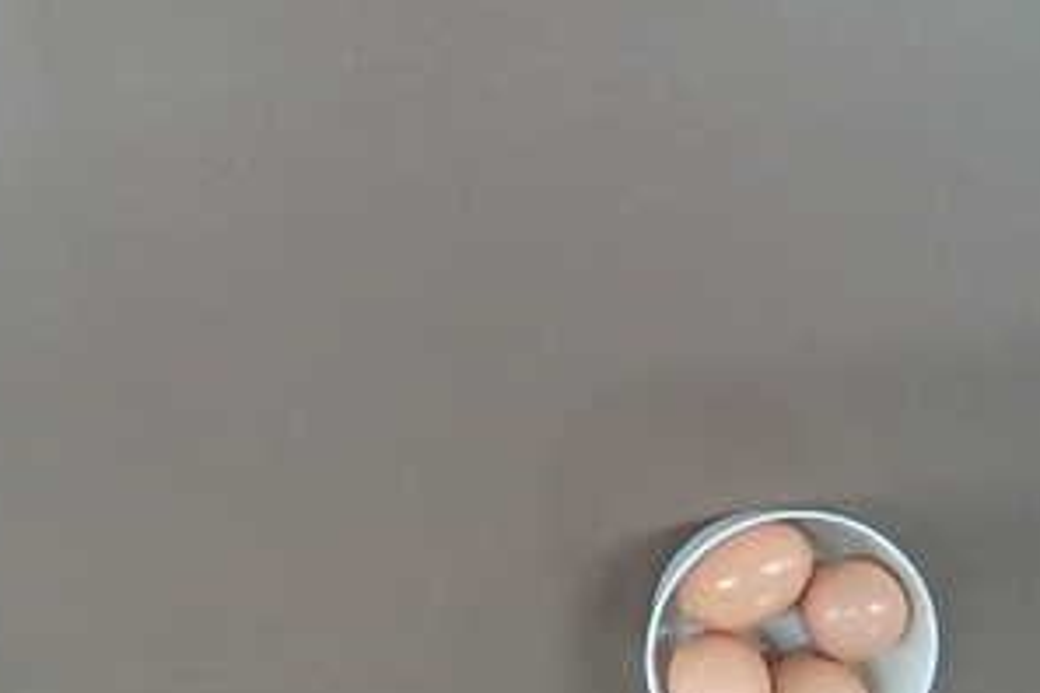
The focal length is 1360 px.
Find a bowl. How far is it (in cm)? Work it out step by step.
Position in the image: (898, 677)
Edge pixels: (646, 652), (936, 652)
Span in the image = 936 - 646 = 290 px
True span ≈ 11.8 cm
Distance from the camera = focal length · true span / span in the image = 1360 · 11.8 / 290 = 55.3 cm
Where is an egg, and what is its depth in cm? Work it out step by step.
Position in the image: (751, 579)
Edge pixels: (684, 610), (810, 547)
Span in the image = √((810 - 684)² + (610 - 547)²) = 141 px
True span ≈ 5.7 cm
Distance from the camera = focal length · true span / span in the image = 1360 · 5.7 / 141 = 55.0 cm
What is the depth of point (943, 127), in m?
0.559
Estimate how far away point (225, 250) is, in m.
0.561
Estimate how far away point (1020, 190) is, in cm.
56.3
